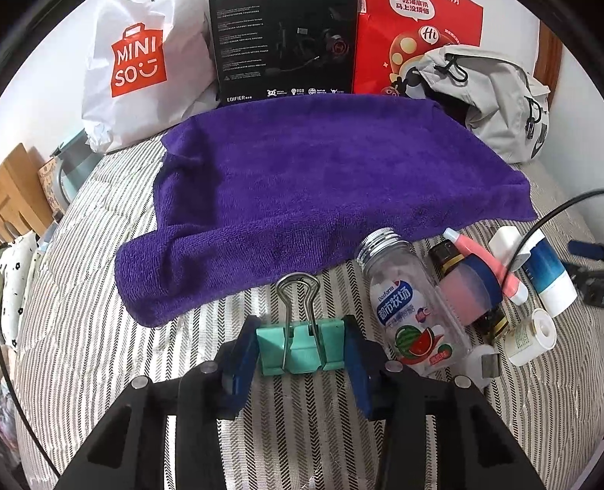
- how far away is the watermelon label at pixel (410, 303) from the camera in this shot
A) 0.199 m
B) 0.417 m
C) 0.045 m
D) 0.095 m
- D
- Give me the depth of the pink tube at pixel (480, 250).
A) 0.278 m
B) 0.140 m
- B
- Where along the depth axis is pixel (220, 307), counting from the camera?
A) 0.078 m
B) 0.130 m
C) 0.047 m
- B
- So how far away from us is the pink jar at pixel (467, 289) in this picture?
A) 0.108 m
B) 0.056 m
C) 0.209 m
- A
- What's the z-distance of the teal binder clip at pixel (300, 347) from the camera?
A) 0.159 m
B) 0.104 m
- B
- Given 0.08 m, is the purple towel at pixel (324, 187) nearer the camera than that?
A) Yes
B) No
- B
